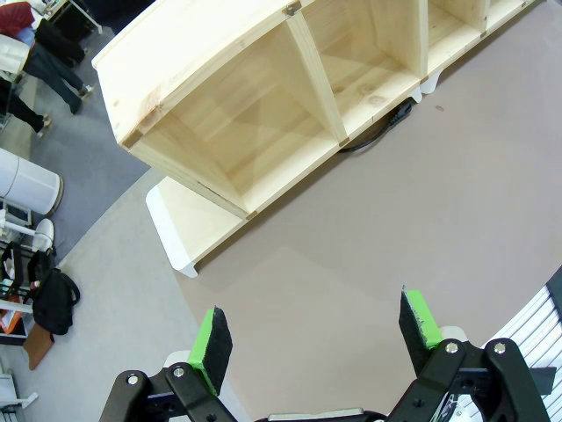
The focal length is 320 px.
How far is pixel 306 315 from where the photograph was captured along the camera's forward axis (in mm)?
506

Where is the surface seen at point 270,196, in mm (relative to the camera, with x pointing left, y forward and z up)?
(16, 508, 31)

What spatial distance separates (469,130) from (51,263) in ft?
8.466

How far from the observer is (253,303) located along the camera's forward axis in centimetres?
54.2

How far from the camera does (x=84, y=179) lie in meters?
2.071

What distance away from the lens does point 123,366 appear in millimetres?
1534

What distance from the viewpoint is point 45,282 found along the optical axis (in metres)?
1.773

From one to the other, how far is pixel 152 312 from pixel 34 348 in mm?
1407

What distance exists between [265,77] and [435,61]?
0.305 m

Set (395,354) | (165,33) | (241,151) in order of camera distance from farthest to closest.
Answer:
(241,151)
(395,354)
(165,33)

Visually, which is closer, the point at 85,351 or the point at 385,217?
the point at 385,217

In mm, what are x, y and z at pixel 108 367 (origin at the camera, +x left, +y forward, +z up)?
(1037, 1568, -908)

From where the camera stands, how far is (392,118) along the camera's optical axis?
53.3 cm

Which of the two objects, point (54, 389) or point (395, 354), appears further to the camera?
point (54, 389)

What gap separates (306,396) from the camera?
1.535 feet

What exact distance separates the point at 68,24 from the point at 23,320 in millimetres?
3238

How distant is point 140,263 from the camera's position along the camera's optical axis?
1.667 metres

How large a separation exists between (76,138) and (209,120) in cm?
243.0

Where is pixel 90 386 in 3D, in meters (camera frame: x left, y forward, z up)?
(1.219, 1.576, -1.092)

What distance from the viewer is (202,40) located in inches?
10.56

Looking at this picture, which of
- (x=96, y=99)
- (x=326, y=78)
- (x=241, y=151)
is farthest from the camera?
(x=96, y=99)

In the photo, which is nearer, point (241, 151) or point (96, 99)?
point (241, 151)

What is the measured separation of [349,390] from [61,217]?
2450mm
